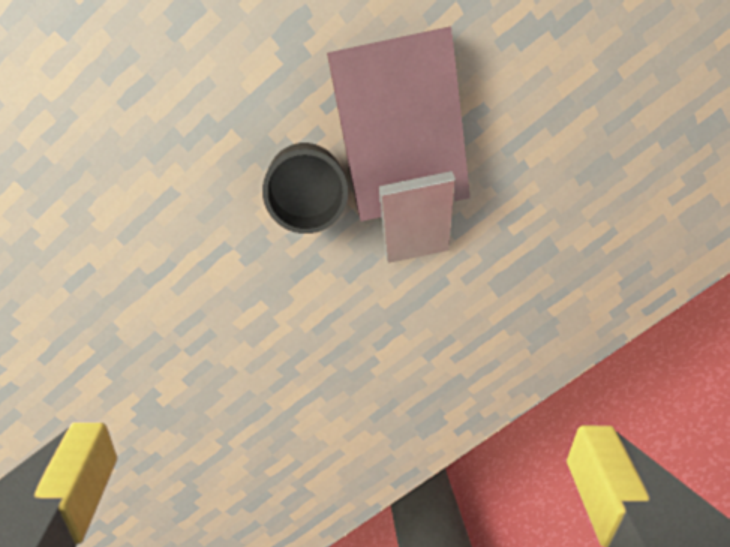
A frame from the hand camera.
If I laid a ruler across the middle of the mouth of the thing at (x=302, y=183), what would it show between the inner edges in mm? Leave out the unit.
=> 49
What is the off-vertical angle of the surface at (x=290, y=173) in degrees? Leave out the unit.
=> 90
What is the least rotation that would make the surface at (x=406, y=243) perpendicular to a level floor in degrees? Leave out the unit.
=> 53
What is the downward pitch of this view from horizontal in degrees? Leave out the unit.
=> 68
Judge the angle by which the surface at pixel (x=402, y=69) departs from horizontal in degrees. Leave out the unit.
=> 0
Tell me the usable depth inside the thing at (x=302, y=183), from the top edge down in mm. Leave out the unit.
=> 30
